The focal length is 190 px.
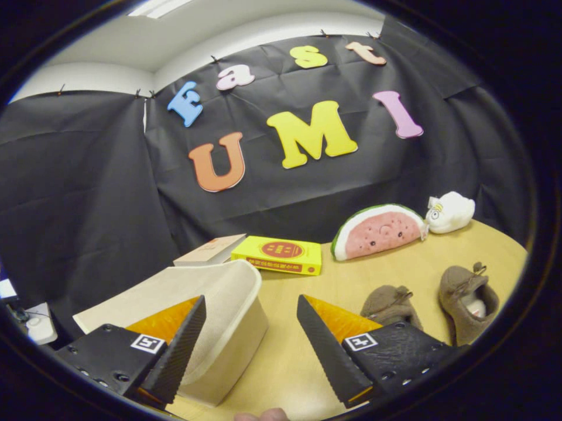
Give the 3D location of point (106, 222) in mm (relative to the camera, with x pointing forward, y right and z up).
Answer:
(642, -874, -66)

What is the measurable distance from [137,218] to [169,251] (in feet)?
0.964

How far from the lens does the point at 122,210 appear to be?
2.435 ft

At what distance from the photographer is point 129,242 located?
0.744m

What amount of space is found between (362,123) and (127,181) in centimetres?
127.9

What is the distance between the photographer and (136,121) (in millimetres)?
852

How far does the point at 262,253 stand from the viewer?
1.694ft

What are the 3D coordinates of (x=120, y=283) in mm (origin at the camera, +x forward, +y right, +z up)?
(622, -799, -437)

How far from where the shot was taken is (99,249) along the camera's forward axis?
1.886ft

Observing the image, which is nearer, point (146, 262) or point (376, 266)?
point (376, 266)

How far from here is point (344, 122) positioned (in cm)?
74.3

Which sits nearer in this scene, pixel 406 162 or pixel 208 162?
pixel 406 162

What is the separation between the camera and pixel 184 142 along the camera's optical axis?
3.060 ft

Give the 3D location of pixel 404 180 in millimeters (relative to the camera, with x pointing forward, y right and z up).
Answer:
(722, 579, 156)

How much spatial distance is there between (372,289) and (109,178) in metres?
1.238

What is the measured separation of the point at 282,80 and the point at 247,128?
0.377m

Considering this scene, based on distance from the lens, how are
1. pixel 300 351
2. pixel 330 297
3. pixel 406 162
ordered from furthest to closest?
pixel 406 162, pixel 330 297, pixel 300 351

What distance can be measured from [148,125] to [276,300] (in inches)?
54.18

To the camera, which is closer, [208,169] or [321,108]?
[321,108]

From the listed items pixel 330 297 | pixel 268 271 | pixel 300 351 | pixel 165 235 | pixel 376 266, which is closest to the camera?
pixel 300 351

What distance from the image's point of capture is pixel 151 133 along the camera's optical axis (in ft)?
3.049

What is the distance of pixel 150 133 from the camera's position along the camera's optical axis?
0.929m

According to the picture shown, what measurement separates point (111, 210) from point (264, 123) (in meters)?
0.944
